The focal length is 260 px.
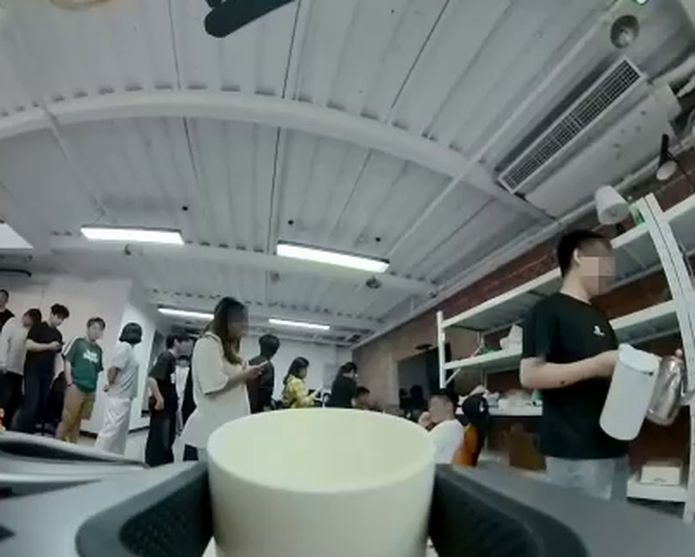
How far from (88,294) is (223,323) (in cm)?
483.1

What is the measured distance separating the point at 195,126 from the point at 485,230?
3191 mm

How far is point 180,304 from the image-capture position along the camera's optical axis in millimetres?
4983

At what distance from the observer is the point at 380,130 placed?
76.22 inches

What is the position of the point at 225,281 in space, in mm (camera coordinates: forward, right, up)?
(4531, -2252, -5)

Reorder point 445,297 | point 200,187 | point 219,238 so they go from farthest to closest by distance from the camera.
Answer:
1. point 445,297
2. point 219,238
3. point 200,187

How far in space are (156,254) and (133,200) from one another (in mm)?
982

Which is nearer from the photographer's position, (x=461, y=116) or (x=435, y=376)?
(x=461, y=116)

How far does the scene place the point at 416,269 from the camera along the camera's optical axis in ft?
13.275

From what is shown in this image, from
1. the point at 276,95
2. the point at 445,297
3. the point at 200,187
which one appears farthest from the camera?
the point at 445,297

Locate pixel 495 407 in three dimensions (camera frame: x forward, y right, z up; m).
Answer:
(1.815, 1.232, -0.981)

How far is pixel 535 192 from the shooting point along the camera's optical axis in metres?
2.015

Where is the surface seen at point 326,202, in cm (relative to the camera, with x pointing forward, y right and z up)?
(281.0, -21.0, 81.5)

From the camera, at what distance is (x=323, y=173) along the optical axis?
246.8 centimetres

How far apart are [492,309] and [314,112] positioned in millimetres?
2174

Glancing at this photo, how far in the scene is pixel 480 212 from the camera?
9.347 feet

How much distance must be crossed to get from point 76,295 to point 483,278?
7.059 meters

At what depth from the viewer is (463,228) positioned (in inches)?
122.79

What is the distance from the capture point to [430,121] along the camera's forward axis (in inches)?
77.14

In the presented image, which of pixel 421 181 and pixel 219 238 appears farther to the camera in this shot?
pixel 219 238

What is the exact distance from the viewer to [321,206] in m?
2.858

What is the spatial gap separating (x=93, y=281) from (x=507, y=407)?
21.868 ft

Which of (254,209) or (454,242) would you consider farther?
(454,242)
